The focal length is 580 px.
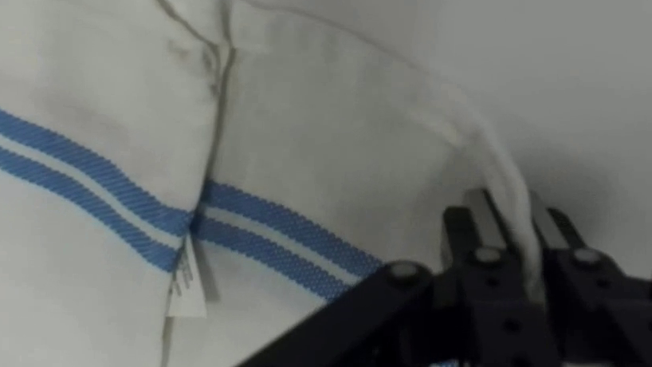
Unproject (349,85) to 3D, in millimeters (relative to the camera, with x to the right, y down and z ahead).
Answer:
(7, -29, 174)

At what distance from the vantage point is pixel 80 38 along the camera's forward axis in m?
0.20

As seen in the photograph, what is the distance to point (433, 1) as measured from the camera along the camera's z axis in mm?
157

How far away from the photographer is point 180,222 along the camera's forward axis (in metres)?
0.21

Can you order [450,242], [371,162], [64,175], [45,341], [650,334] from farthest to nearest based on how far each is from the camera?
[45,341]
[64,175]
[371,162]
[450,242]
[650,334]

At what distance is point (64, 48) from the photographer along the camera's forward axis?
204 mm

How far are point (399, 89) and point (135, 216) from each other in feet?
0.36

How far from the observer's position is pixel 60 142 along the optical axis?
0.22m

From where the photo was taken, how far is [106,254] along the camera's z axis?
0.24 meters

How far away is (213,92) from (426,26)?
0.234 feet

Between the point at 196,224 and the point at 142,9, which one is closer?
the point at 142,9

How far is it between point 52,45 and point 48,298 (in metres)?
0.11

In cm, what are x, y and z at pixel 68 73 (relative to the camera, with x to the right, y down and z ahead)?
(-8.6, -3.7, 20.7)

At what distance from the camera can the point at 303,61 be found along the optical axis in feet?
0.58

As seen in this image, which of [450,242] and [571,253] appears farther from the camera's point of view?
[450,242]

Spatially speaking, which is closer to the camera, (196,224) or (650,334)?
(650,334)

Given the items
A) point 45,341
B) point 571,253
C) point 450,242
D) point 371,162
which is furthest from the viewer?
point 45,341

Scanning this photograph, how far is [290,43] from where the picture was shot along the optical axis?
0.18 m

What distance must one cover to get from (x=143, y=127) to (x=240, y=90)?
0.04m

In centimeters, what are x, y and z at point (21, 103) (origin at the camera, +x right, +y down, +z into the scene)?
(-10.6, -2.9, 21.9)

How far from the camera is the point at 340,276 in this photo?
198 mm

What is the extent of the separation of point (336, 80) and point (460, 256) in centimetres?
6.7

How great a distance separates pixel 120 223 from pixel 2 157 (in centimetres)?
5.3
